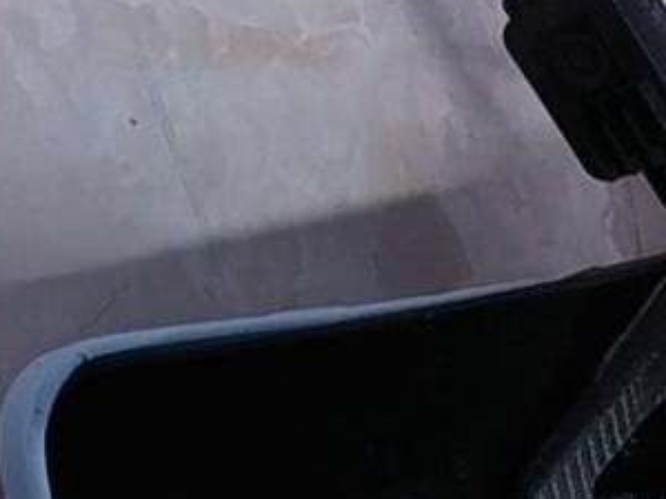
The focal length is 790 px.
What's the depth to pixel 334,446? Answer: 114mm.
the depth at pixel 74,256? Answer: 121mm.
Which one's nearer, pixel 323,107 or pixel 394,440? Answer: Pixel 394,440.
